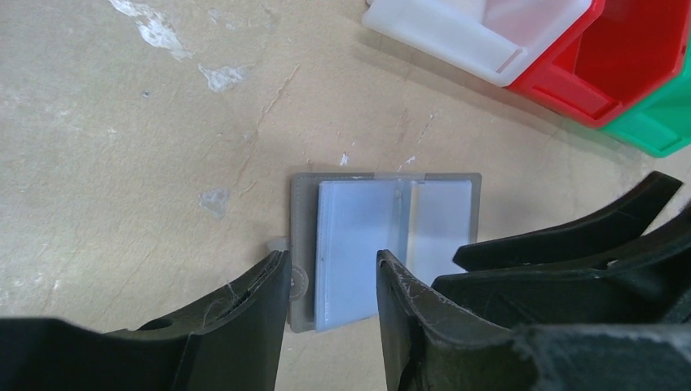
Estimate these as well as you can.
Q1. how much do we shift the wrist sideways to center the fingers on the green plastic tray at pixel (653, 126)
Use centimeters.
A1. 28.7 to the right

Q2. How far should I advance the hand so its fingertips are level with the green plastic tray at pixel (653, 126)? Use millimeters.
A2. 182

